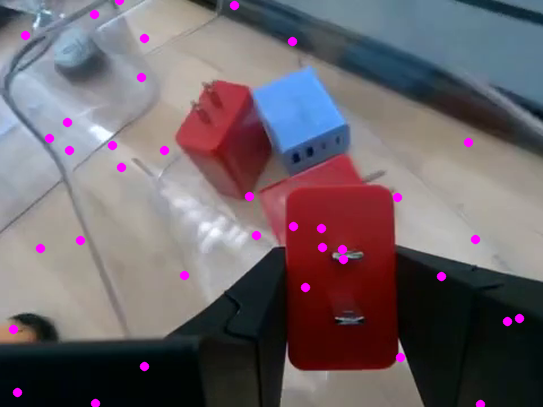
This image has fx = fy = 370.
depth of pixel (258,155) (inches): 9.1
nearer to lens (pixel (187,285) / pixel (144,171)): pixel (187,285)
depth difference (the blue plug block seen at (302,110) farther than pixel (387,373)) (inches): 1.8
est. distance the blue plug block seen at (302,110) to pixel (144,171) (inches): 5.0
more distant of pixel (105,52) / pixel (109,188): pixel (105,52)
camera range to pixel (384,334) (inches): 3.4
